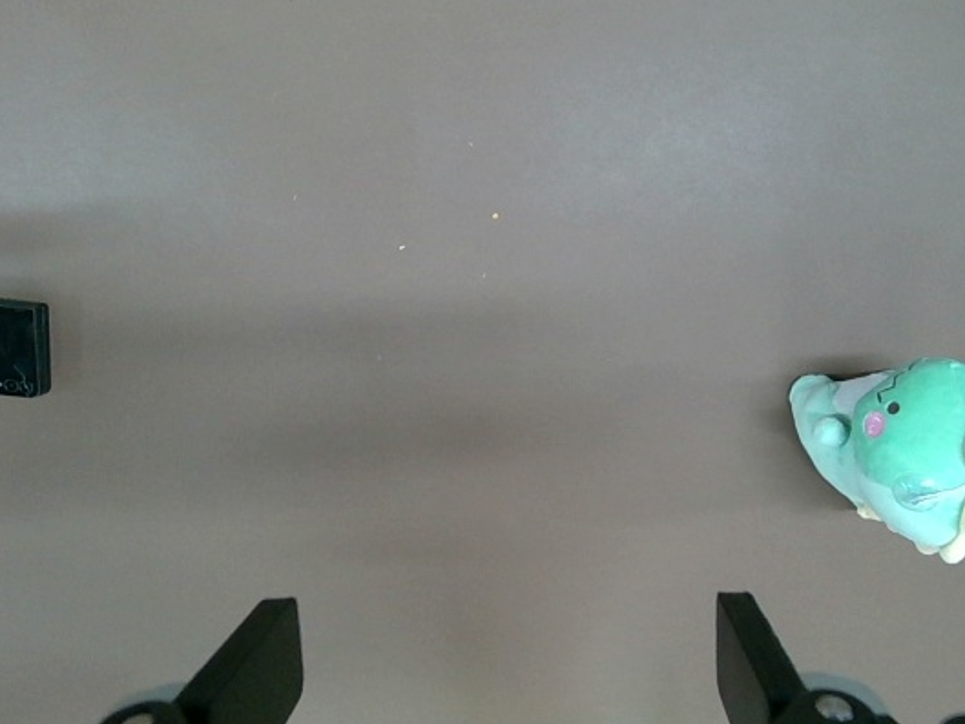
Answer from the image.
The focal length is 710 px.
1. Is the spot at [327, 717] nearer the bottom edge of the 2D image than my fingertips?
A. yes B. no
A. yes
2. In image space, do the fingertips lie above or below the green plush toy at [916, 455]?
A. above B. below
B. below
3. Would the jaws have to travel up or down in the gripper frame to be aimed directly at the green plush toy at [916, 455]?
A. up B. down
B. down
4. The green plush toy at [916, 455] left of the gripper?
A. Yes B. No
B. No
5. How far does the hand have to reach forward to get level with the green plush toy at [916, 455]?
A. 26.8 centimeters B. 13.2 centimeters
A. 26.8 centimeters
